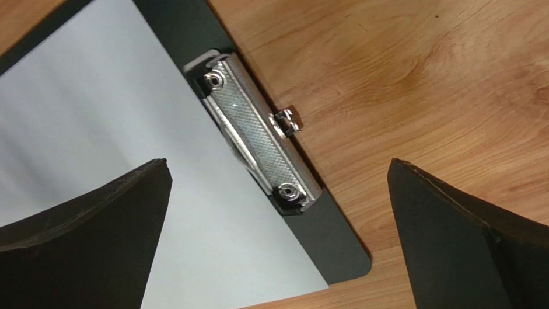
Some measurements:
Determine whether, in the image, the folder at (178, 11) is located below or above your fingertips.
above
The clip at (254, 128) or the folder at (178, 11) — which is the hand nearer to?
the clip
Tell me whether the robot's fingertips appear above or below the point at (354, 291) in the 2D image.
above
